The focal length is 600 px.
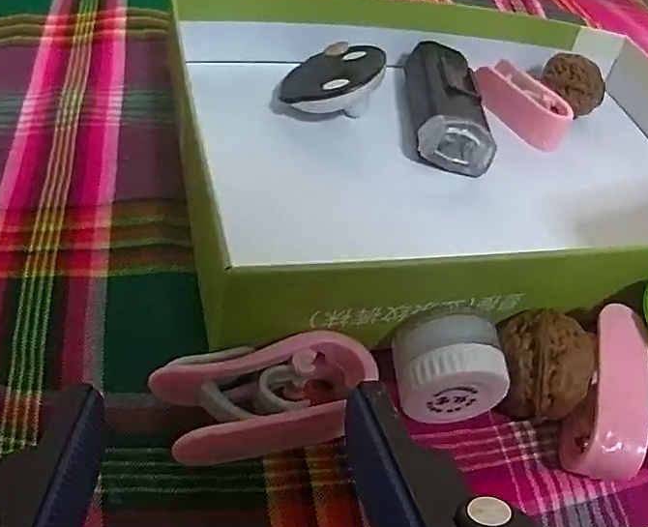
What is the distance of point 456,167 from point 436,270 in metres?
0.089

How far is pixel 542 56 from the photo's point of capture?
0.269 meters

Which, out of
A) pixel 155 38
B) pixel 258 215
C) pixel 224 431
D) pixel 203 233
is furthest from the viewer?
pixel 155 38

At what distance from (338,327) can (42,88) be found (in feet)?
0.510

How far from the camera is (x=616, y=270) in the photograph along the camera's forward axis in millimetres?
156

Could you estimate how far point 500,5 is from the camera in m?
0.354

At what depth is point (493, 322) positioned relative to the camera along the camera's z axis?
152 mm

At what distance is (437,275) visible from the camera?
13.5 cm

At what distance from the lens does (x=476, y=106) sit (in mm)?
214

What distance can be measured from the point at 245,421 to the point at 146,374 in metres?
0.033

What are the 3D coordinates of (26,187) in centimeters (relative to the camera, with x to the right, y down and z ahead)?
(-9.3, -2.4, 17.0)

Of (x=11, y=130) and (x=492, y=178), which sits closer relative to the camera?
(x=11, y=130)

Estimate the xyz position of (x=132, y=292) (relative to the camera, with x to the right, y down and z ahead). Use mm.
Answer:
(-51, 8, 154)

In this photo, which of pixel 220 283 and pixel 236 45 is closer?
pixel 220 283

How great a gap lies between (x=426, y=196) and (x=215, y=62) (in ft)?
0.341

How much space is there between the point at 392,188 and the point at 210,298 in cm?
8.8

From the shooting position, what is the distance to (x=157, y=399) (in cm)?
13.5

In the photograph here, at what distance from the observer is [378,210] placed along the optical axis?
19.3cm

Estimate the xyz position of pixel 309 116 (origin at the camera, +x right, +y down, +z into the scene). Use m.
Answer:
(-0.005, -0.055, 0.220)

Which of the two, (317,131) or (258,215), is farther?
(317,131)

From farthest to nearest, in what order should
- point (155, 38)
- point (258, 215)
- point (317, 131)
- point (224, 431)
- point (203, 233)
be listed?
point (155, 38), point (317, 131), point (258, 215), point (203, 233), point (224, 431)

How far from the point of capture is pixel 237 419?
4.92 inches

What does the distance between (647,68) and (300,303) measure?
0.249 metres
